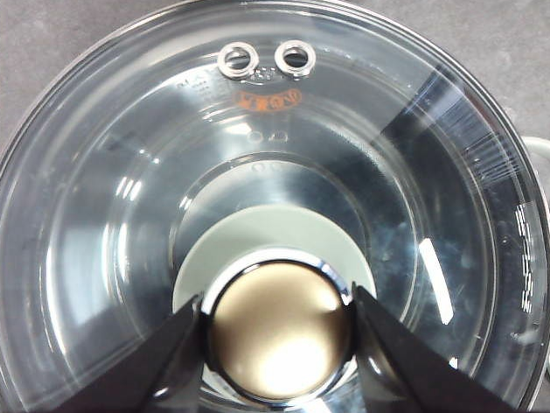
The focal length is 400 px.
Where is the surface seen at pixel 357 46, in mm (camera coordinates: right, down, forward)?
(35, -69, 171)

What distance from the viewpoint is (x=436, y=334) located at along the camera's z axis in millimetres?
207

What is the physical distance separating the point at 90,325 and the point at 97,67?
0.133m

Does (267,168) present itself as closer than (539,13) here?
Yes

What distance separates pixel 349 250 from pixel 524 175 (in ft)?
0.278

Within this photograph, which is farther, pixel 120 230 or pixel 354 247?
pixel 120 230

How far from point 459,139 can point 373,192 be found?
86 mm

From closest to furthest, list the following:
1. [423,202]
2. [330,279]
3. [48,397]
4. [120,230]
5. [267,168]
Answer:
1. [330,279]
2. [48,397]
3. [423,202]
4. [120,230]
5. [267,168]

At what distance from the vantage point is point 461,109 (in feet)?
0.556

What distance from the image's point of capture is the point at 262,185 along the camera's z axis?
0.273 m

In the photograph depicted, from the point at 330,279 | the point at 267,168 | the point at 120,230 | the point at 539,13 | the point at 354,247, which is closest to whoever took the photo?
the point at 330,279

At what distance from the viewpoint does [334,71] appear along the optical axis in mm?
184

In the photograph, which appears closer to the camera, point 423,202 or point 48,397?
point 48,397

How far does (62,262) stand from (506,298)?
211 millimetres

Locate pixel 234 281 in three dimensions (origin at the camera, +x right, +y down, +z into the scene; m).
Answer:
(-0.011, 0.021, 0.114)

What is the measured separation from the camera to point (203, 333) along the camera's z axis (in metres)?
0.108

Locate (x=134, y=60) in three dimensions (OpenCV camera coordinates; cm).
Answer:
(-5.8, -6.0, 16.7)

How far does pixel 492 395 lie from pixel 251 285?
6.3cm

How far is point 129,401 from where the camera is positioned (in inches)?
2.79

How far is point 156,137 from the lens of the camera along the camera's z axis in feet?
0.700

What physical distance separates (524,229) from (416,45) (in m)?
0.091

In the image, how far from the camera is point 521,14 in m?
0.304

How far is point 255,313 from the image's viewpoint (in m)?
0.112
